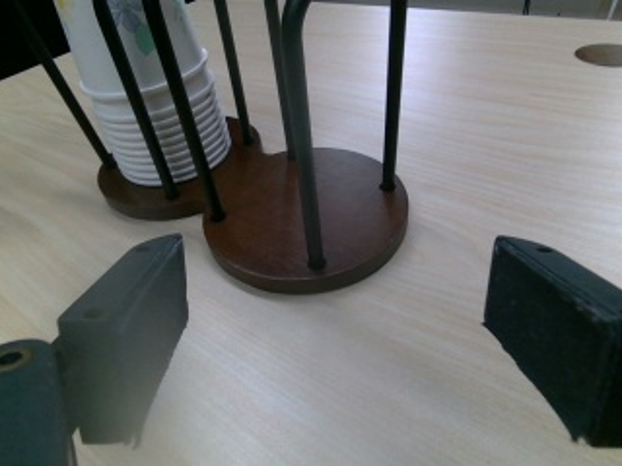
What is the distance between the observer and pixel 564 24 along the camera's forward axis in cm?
39.9

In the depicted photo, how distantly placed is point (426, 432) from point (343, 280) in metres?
0.069

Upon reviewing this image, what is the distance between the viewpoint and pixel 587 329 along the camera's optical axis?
6.8 centimetres

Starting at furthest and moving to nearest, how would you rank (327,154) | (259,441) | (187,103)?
(327,154)
(187,103)
(259,441)

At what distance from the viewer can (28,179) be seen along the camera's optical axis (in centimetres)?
29.3

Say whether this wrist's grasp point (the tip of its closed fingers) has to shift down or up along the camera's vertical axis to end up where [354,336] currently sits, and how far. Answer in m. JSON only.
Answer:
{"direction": "down", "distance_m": 0.036}

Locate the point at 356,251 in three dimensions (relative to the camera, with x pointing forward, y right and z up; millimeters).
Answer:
(193, 21, -8)

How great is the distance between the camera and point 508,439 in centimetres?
13.8

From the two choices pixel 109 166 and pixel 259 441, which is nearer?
pixel 259 441

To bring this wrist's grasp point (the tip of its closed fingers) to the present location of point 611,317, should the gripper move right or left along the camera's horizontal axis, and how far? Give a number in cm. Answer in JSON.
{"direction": "right", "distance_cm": 4.0}

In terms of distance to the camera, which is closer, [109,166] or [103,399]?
[103,399]

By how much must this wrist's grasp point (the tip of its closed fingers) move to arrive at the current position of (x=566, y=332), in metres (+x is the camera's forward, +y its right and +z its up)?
(-0.040, 0.038, -0.011)

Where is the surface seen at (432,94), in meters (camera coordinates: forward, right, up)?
(0.322, 0.092, 0.105)

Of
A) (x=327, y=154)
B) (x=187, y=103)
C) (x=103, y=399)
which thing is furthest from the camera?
(x=327, y=154)

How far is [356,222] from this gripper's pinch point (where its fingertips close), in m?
0.096

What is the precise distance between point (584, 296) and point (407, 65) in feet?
1.109

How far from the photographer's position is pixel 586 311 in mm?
68

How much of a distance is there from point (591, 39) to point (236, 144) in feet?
1.053

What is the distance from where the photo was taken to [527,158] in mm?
250

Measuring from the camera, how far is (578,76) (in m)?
0.319

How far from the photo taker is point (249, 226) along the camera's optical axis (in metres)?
0.213

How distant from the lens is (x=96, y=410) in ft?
0.220

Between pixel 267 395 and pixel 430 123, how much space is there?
0.214 meters

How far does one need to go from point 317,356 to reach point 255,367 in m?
0.025

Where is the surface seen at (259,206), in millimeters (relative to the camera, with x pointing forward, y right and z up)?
(224, -27, 14)

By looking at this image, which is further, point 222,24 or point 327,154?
point 327,154
